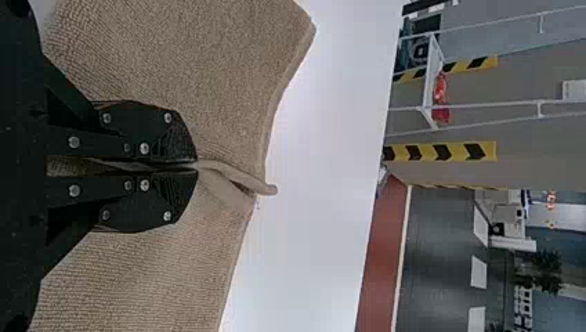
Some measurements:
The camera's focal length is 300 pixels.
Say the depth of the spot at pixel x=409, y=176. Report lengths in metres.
The spot at pixel x=409, y=176 sits about 2.511 m away.

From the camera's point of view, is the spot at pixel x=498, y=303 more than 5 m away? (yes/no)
Yes.

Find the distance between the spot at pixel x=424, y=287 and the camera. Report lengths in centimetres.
337.4 cm.

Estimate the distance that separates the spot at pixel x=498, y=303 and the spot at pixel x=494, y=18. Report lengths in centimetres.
Looks like 884.0 cm.

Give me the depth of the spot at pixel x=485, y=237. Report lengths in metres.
6.773 m.

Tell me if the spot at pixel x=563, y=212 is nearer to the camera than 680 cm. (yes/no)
No.

